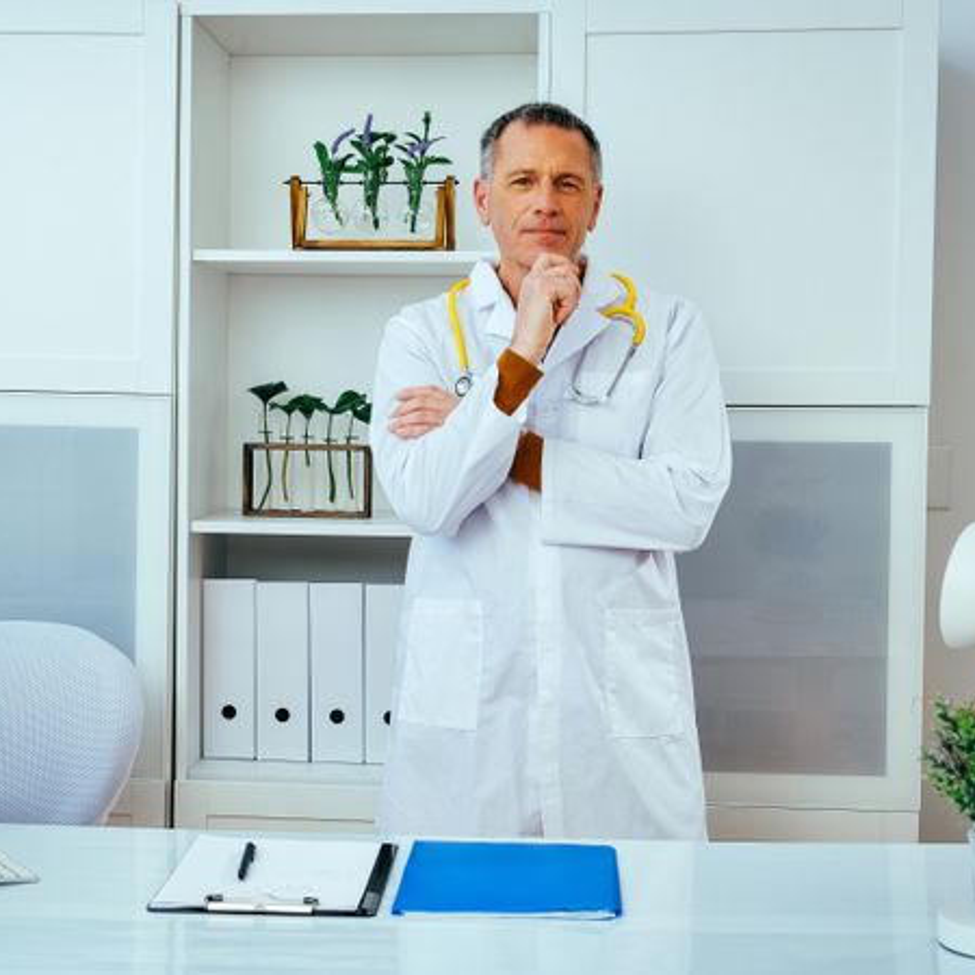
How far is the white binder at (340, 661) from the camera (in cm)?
321.7
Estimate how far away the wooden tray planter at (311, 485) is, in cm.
337.7
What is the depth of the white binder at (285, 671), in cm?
322.7
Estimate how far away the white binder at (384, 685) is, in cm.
320.7
